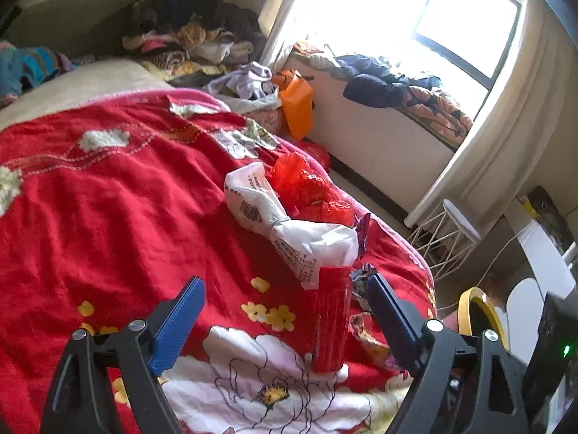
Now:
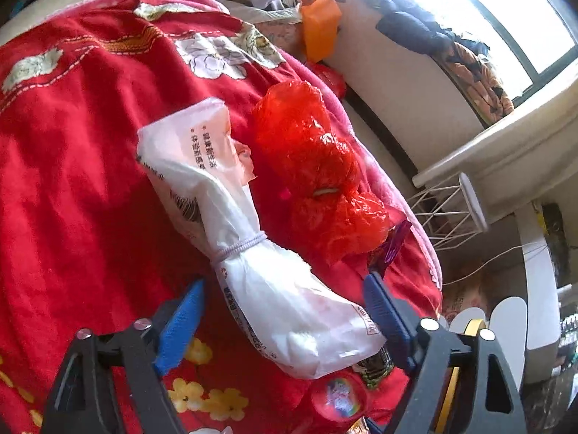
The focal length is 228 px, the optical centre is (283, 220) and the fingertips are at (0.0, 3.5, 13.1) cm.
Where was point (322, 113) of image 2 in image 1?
[305, 167]
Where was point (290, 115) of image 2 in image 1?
[290, 171]
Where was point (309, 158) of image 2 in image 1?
[304, 187]
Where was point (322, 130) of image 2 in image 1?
[307, 173]
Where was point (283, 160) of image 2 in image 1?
[291, 192]
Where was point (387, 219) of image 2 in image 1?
[351, 209]
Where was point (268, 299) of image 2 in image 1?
[296, 233]
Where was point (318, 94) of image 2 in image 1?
[303, 157]
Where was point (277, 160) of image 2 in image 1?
[289, 192]
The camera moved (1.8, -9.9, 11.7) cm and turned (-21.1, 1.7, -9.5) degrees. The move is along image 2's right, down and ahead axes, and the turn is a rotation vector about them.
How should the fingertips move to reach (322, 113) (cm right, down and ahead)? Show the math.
Match in image 1: (305, 167)
Lens distortion: too large to triangulate
Depth by eye ≈ 14.1 cm
Right of the camera ≈ 2.6 cm
Down from the camera ≈ -7.2 cm
Offset = (right, down, depth) - fingertips = (2.6, -7.2, 14.1) - (0.0, 3.5, 13.1) = (2.6, -10.7, 1.0) cm
Between the fingers? no
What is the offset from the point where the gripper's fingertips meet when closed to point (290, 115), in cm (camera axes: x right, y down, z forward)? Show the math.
Match in image 1: (290, 171)
Lens distortion: too large to triangulate
Depth by eye ≈ 14.3 cm
Right of the camera ≈ 0.5 cm
Down from the camera ≈ -7.1 cm
Offset = (right, down, depth) - fingertips = (0.5, -7.1, 14.3) - (0.0, 3.5, 13.1) = (0.5, -10.6, 1.2) cm
Between the fingers? no
